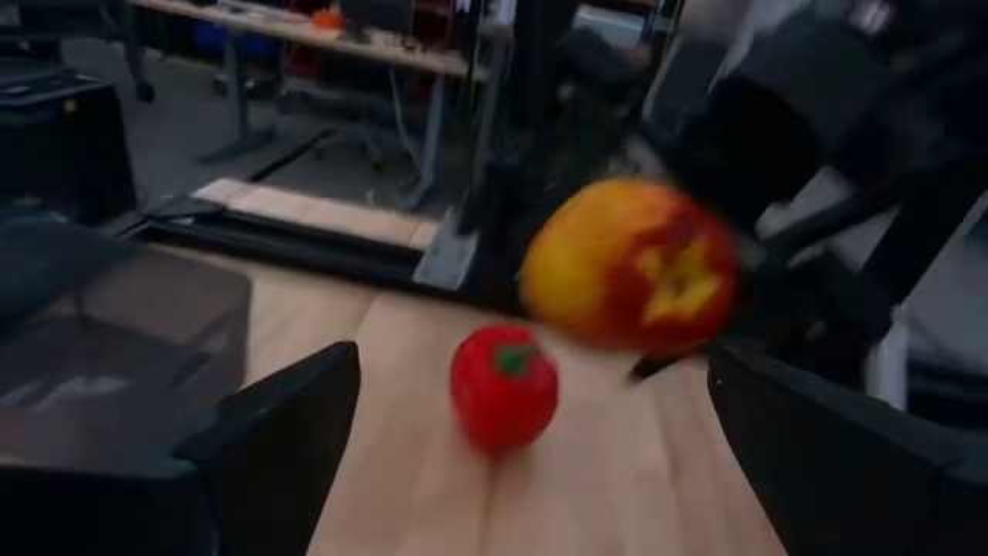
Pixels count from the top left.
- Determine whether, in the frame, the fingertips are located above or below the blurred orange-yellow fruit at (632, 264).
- Below
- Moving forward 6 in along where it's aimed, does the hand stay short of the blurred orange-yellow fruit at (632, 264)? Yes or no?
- No
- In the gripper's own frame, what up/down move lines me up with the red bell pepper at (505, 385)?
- Down: 12.0 cm
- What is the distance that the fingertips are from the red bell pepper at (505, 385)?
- About 22.4 cm
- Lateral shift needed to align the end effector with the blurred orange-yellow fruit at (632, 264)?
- Right: 3.7 cm
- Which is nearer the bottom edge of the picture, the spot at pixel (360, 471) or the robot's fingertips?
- The spot at pixel (360, 471)
